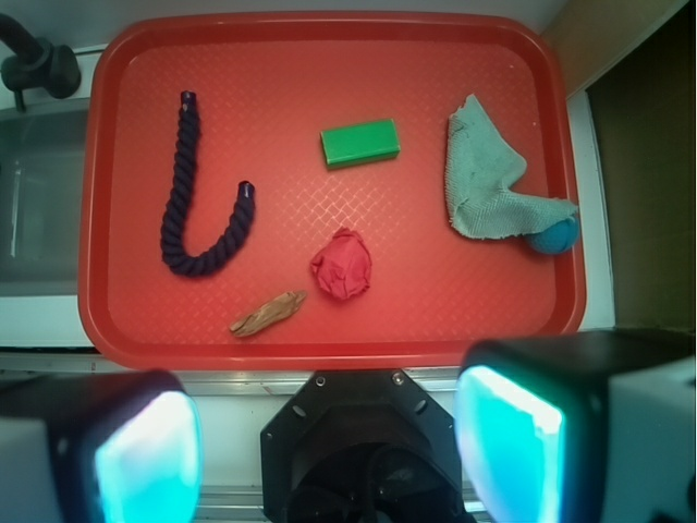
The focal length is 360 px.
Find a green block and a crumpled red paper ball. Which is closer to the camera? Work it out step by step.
Green block: at (361, 143), depth ≈ 28.9 cm
Crumpled red paper ball: at (342, 266), depth ≈ 25.7 cm
Comparison: 25.7 < 28.9
Answer: crumpled red paper ball
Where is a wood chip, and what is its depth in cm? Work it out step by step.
Location: (267, 314)
Edge pixels: (234, 336), (305, 293)
Apparent size = sqrt((305 - 234)^2 + (336 - 293)^2) = 83 px
True size ≈ 6.4 cm
Distance = focal length * true size / apparent size = 360 * 6.4 / 83 = 27.8 cm
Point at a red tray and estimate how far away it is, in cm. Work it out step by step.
Location: (327, 64)
Edge pixels: (84, 191), (575, 191)
Apparent size = 575 - 84 = 491 px
True size ≈ 40.7 cm
Distance = focal length * true size / apparent size = 360 * 40.7 / 491 = 29.8 cm
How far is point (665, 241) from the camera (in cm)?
25.2
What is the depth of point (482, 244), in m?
0.302
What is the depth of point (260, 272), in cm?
29.3
